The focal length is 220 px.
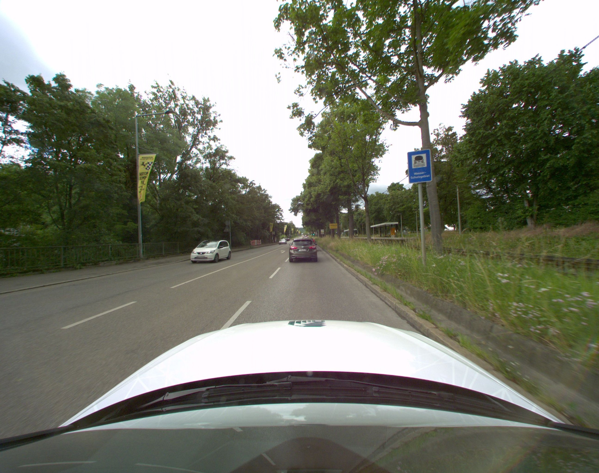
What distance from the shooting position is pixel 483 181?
19.6m

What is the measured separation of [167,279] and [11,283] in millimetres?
5191

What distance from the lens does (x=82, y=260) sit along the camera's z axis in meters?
11.9

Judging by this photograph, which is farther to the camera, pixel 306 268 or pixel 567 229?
pixel 567 229

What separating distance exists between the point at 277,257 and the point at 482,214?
66.7 feet

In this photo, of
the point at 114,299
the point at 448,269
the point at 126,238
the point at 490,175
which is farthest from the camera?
the point at 126,238

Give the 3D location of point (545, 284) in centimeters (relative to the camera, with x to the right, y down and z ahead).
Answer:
(303, 62, 281)

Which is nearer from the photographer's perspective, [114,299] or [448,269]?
[448,269]

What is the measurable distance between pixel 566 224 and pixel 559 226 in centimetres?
33

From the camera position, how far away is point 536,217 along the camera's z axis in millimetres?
16992

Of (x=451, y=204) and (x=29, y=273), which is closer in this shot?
(x=29, y=273)

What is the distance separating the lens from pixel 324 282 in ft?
24.5

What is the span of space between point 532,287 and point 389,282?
317 centimetres

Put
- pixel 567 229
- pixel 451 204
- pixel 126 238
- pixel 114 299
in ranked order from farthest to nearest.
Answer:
pixel 451 204
pixel 126 238
pixel 567 229
pixel 114 299

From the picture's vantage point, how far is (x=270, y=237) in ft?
227

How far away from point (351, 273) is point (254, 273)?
4067 mm

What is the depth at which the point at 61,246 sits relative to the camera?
11998mm

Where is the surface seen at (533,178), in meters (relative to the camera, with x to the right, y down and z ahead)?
(16.84, -4.10, 16.41)

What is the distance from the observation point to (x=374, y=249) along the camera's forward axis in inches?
394

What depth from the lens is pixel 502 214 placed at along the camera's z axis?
19396 mm

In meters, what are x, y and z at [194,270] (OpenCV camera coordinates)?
(-5.18, 1.66, 10.65)

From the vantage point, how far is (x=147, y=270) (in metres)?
11.2

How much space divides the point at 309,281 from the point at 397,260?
9.45ft
